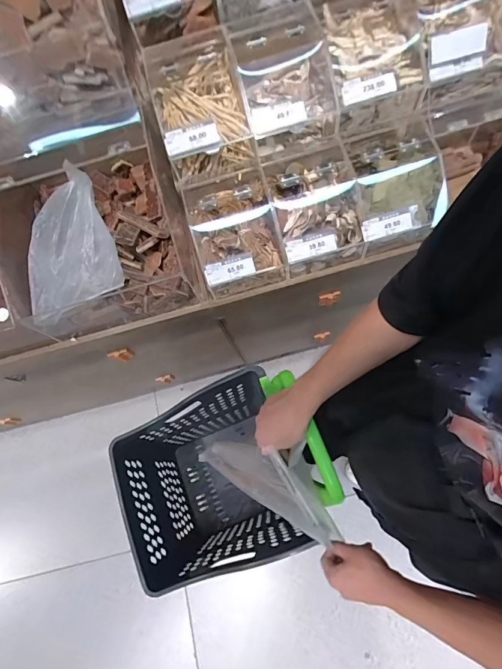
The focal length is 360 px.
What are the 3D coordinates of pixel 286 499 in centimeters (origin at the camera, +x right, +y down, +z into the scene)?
(6.1, 28.1, 61.1)

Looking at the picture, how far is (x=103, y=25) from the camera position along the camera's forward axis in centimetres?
62.8

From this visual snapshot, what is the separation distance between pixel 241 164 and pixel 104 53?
29.9cm

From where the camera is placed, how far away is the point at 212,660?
1.147m

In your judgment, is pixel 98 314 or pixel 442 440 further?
pixel 98 314

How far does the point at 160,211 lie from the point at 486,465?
2.451ft

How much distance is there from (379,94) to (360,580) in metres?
0.795

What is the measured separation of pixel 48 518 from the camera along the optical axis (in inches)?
52.61

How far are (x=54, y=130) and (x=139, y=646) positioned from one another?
1.512 meters

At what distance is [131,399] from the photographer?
55.65 inches

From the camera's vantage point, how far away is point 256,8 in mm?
679

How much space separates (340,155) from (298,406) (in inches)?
21.48

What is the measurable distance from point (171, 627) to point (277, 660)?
355mm

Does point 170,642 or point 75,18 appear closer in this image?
point 75,18

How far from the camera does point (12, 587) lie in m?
1.239

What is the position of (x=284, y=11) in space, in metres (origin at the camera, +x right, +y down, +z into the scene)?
(0.064, -0.617, 0.686)

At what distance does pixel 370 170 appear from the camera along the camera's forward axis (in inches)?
29.19

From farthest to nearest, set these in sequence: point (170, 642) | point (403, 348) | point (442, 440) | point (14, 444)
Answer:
point (14, 444), point (170, 642), point (403, 348), point (442, 440)

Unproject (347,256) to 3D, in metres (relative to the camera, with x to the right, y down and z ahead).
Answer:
(0.204, -0.165, 0.756)

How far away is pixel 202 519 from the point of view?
119.1 cm

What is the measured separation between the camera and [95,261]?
0.688 meters

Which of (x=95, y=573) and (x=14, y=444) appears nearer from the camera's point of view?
(x=95, y=573)

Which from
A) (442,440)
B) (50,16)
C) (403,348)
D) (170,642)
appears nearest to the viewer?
(442,440)
